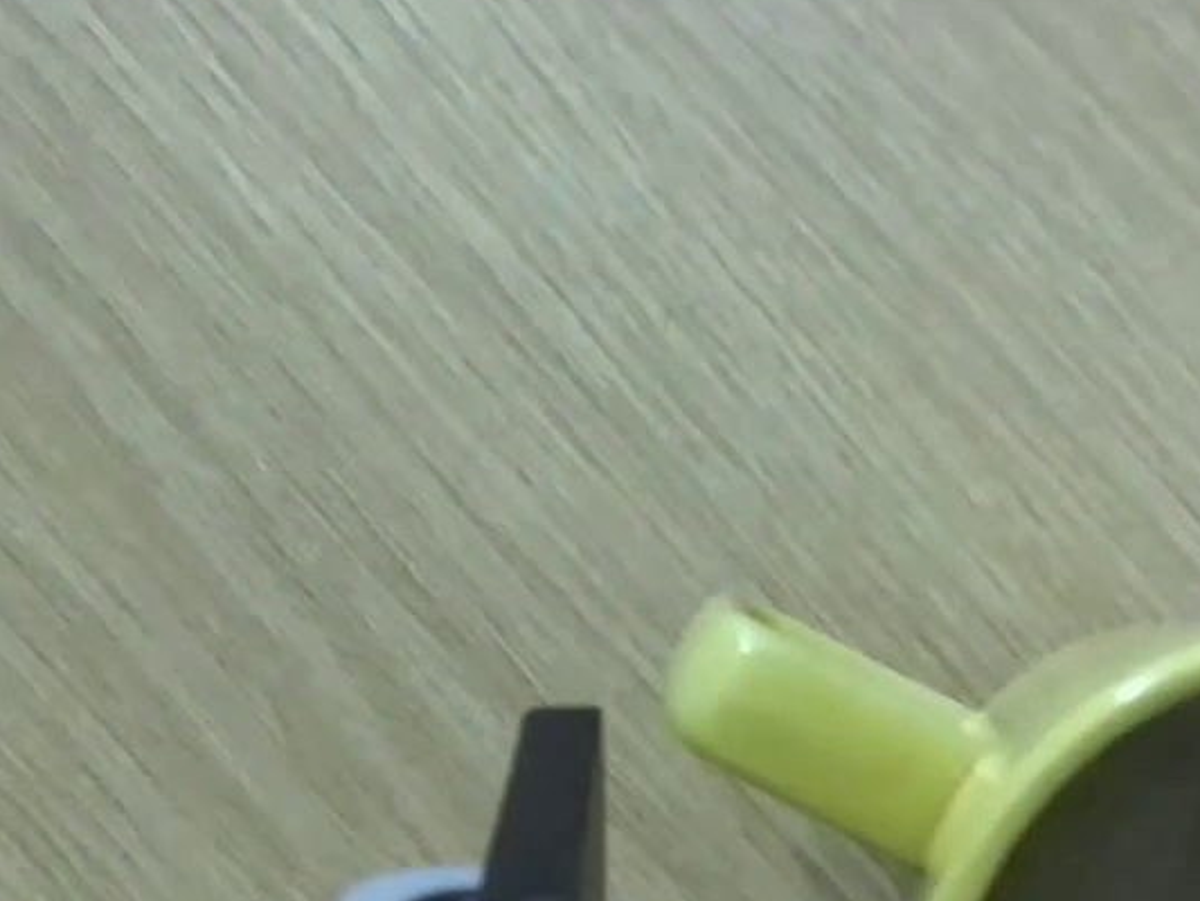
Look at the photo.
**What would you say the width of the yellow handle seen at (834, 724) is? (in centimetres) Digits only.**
2

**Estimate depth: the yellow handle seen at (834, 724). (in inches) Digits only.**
7

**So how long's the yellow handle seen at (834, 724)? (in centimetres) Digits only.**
3

